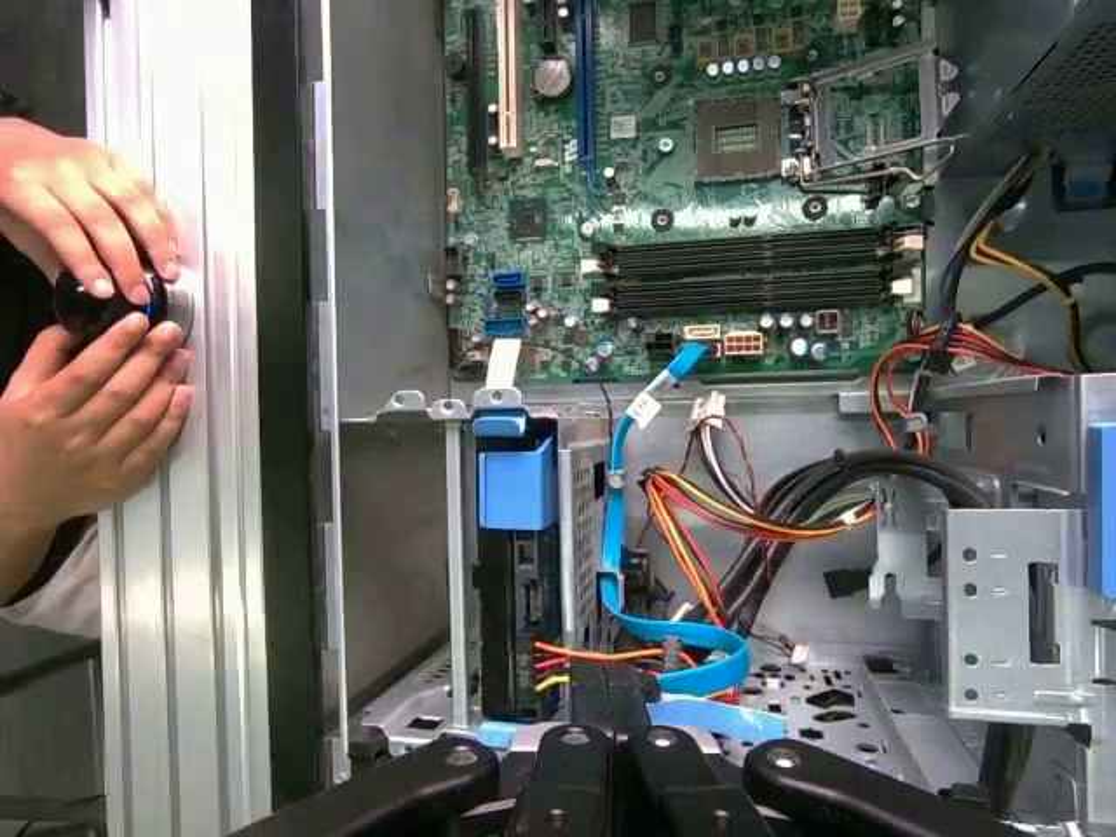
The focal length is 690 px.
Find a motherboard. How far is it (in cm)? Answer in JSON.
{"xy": [633, 210], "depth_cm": 36.4}
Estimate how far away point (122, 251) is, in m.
0.407
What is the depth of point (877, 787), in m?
0.098
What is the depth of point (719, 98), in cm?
35.1
